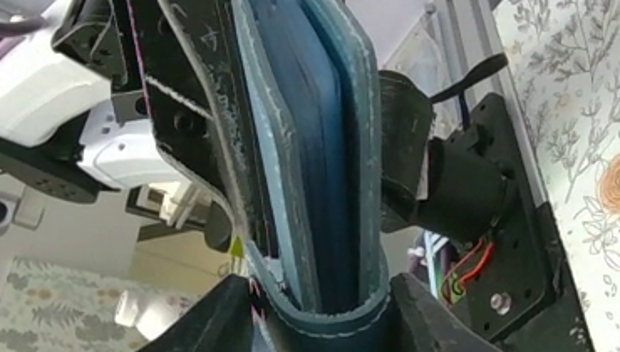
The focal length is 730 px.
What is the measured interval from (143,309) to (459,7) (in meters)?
0.480

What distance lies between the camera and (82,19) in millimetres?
355

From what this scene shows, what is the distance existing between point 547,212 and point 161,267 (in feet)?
7.897

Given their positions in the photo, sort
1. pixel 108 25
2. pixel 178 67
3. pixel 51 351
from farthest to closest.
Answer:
pixel 51 351 > pixel 108 25 > pixel 178 67

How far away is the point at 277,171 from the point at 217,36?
7.1cm

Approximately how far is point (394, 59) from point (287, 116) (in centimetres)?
69.2

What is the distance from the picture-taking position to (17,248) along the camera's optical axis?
2.357 m

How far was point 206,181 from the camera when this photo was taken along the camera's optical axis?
0.208 meters

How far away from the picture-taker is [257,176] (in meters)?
0.165

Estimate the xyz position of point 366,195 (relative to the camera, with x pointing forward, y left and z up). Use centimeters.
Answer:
(12.1, -0.9, -0.3)

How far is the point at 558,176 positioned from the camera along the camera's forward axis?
470 mm

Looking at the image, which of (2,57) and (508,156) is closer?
(2,57)

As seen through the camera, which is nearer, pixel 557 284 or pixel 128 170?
pixel 557 284

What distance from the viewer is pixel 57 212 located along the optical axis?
99.18 inches

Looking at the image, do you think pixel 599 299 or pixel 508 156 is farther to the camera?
pixel 508 156

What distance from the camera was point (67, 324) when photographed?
7.438 ft

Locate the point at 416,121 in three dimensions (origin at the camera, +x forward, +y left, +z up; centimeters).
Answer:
(45.3, -6.6, 3.4)

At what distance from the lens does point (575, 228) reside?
436 millimetres

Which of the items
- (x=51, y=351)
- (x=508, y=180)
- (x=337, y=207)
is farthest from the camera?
(x=51, y=351)

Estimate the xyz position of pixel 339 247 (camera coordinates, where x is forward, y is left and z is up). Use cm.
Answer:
(12.2, -0.5, -1.2)

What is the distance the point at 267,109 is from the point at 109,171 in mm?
449

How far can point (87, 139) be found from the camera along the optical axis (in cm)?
53.6

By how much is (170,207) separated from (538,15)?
3.539 ft
